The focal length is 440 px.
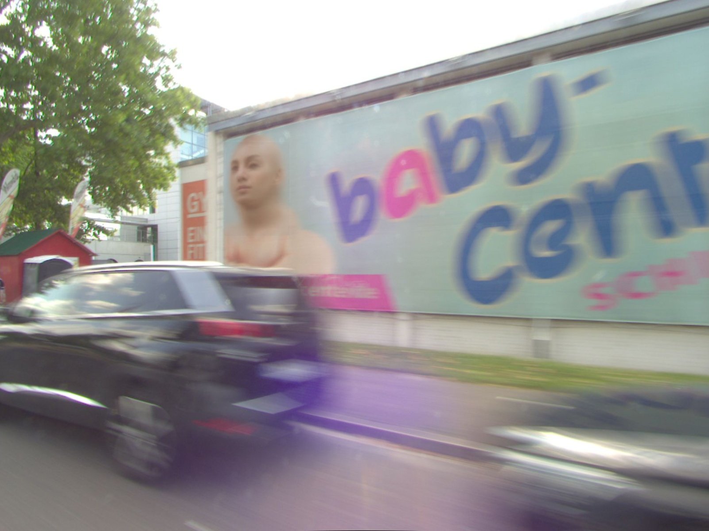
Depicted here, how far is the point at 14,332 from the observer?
4461 mm

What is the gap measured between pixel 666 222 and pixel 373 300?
24.3 feet

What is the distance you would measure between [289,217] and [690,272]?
36.0ft

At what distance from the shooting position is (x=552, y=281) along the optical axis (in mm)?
10281

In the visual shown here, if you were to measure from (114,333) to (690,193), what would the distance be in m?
10.6

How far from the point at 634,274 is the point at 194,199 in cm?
1763

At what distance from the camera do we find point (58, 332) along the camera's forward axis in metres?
3.87

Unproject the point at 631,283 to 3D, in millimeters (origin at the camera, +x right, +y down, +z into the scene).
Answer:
(6093, 389, 9456)

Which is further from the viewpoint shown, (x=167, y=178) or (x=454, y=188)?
(x=167, y=178)

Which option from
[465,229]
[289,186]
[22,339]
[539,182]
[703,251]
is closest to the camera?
[22,339]

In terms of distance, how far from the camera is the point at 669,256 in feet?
29.8

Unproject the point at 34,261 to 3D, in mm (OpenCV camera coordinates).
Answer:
(-11447, -142, 15780)

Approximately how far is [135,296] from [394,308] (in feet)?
31.0

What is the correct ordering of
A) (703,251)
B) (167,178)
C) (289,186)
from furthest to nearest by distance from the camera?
(167,178) > (289,186) > (703,251)

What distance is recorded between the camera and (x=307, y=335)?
12.4 ft

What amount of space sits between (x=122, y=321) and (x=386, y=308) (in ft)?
31.4

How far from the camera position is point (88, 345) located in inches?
139

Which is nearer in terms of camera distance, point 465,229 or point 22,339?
point 22,339

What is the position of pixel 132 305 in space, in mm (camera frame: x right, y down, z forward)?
(-1808, 318, 3567)

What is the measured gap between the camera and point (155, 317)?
3.40m

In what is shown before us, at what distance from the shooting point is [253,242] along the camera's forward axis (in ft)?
51.1

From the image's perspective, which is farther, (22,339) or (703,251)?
(703,251)

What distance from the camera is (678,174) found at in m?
9.06
